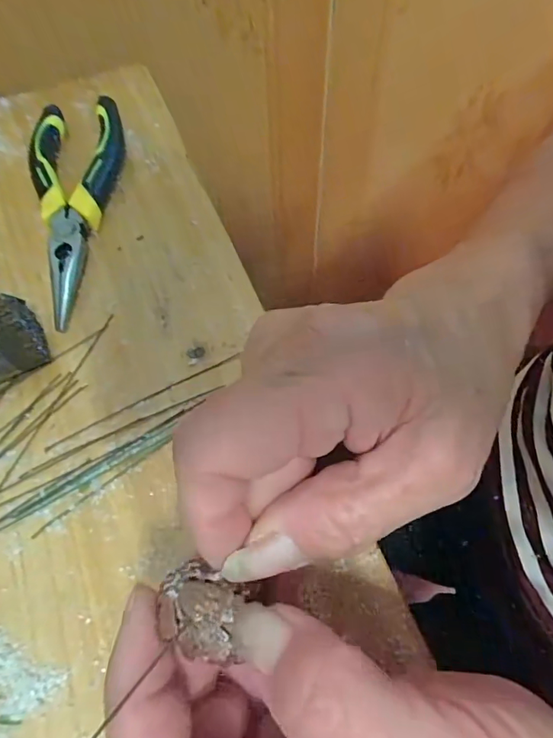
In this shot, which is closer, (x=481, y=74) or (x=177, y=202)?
(x=177, y=202)

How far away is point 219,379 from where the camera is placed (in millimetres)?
225

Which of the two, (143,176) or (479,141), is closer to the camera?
(143,176)

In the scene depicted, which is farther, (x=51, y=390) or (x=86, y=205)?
(x=86, y=205)

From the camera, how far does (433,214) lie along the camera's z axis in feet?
2.42

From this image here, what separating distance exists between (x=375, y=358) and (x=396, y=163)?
0.64 m

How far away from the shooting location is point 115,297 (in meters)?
0.25

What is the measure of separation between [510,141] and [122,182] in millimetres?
620

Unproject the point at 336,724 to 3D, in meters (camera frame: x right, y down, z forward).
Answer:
(0.012, 0.071, 0.092)

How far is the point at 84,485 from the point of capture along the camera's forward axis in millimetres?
204

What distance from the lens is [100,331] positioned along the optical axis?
0.24m

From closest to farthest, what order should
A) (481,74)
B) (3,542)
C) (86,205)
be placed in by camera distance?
(3,542) → (86,205) → (481,74)

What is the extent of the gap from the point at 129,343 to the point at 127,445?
0.177ft

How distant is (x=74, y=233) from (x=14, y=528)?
0.497 ft

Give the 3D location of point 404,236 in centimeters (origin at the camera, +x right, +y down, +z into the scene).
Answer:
(20.7, -21.5, 75.3)

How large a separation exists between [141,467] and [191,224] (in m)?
0.15

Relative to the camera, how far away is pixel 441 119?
2.039 ft

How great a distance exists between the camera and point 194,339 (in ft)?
0.78

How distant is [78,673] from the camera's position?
0.567 ft

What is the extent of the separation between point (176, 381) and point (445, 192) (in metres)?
0.64

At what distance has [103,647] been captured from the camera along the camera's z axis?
6.95 inches

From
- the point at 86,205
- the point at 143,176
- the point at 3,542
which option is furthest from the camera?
the point at 143,176

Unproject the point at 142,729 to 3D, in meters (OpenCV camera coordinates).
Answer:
(-0.030, 0.080, 0.103)
